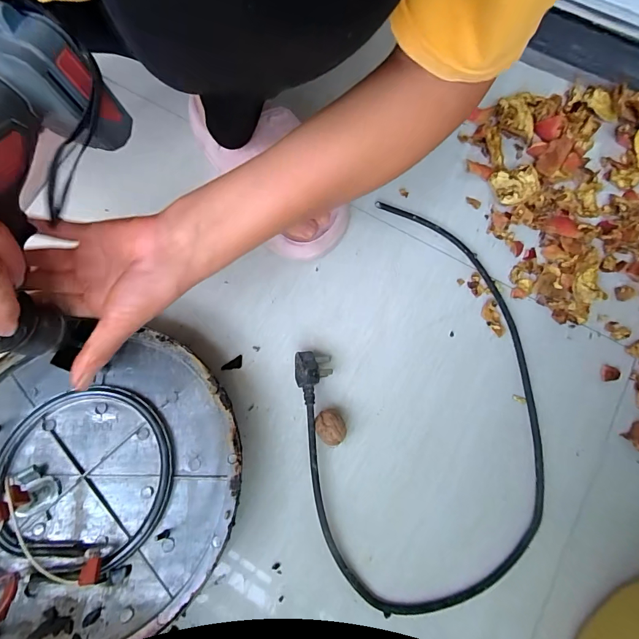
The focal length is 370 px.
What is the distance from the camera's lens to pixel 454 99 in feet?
0.832

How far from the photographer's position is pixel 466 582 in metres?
0.337

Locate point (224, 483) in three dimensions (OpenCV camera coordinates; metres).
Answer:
(-0.084, 0.146, 0.332)

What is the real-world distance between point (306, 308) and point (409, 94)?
0.235 m

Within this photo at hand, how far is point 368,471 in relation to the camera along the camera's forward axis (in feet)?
1.216

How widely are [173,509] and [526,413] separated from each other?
354 millimetres

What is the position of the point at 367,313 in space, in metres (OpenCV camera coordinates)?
(0.053, -0.006, 0.417)

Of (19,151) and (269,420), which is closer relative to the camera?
(19,151)

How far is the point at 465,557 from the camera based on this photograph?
0.343 metres

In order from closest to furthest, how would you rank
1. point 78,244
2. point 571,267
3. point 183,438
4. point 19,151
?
point 19,151 → point 78,244 → point 183,438 → point 571,267

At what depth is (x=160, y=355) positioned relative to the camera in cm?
37.3

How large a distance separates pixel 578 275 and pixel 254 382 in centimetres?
38.3

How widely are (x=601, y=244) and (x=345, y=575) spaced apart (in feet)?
1.486

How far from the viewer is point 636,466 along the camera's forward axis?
36.6 cm

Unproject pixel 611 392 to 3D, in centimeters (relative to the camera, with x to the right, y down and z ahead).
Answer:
(30.3, 7.5, 38.8)

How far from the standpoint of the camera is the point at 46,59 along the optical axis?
0.654 feet

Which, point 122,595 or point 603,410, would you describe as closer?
point 122,595

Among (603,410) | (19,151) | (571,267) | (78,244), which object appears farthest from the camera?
(571,267)

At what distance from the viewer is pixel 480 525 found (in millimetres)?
349

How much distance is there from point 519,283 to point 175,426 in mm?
398

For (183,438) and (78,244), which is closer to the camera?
(78,244)

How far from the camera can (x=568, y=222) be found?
1.448 ft

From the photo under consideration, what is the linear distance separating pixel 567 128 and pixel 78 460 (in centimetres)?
65.9
